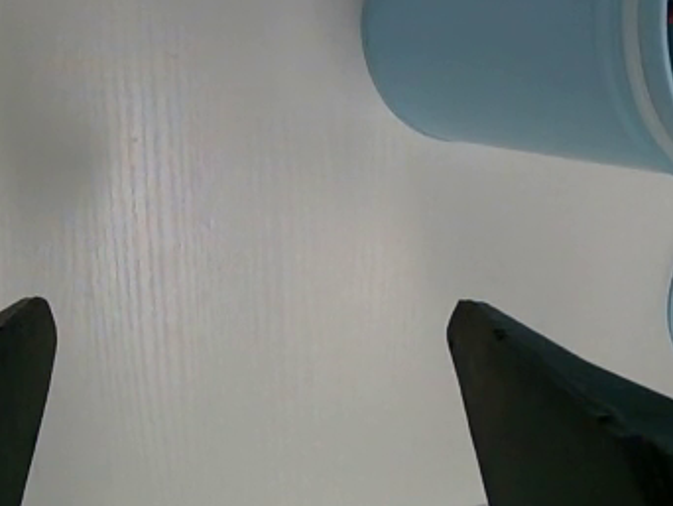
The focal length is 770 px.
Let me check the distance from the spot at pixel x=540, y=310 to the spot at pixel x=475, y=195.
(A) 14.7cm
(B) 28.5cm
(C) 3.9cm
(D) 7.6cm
(D) 7.6cm
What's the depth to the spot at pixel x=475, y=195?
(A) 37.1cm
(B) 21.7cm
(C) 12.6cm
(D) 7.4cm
(A) 37.1cm
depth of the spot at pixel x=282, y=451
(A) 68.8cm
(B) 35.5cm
(B) 35.5cm
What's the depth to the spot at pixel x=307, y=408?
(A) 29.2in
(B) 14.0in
(B) 14.0in
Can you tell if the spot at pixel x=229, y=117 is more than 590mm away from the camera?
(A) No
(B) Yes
(A) No
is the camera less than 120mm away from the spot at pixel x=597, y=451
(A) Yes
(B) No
(A) Yes
